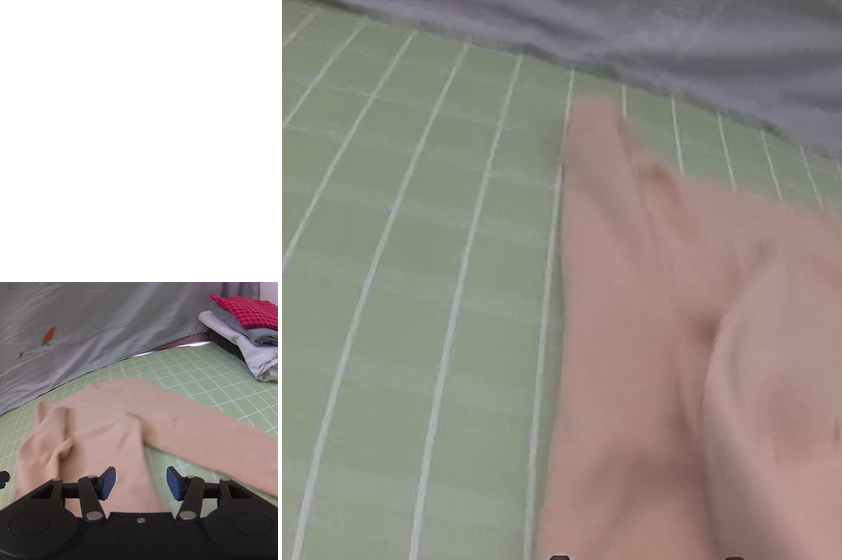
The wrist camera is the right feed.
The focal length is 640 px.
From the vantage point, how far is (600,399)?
225 millimetres

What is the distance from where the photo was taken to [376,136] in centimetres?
33.0

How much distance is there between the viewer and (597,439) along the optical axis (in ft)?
0.709

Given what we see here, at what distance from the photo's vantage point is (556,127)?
0.385m

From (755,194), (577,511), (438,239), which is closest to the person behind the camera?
(577,511)

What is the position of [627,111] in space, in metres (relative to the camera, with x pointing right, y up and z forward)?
(0.041, 0.116, 0.428)

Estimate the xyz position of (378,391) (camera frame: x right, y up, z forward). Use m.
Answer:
(-0.069, -0.039, 0.230)

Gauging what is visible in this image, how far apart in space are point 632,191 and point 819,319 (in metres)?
0.128

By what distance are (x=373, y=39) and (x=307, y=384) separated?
27.1 centimetres

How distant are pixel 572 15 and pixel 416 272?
0.271 m

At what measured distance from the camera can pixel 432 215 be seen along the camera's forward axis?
11.87 inches

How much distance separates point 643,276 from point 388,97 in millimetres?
186

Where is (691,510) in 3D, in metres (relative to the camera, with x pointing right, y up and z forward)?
(0.044, -0.079, 0.208)

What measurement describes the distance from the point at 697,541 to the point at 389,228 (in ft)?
0.617

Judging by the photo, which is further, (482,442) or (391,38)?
(391,38)

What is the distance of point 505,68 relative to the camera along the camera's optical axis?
41.8 cm

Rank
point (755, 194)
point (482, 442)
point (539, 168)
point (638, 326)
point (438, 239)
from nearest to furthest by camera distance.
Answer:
point (482, 442)
point (638, 326)
point (438, 239)
point (539, 168)
point (755, 194)

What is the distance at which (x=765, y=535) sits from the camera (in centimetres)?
18.6

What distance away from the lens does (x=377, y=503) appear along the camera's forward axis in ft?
0.656

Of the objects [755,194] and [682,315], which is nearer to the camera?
[682,315]

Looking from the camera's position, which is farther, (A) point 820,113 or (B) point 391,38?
(A) point 820,113

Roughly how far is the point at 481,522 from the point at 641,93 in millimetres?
341

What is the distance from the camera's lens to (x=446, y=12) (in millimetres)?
436
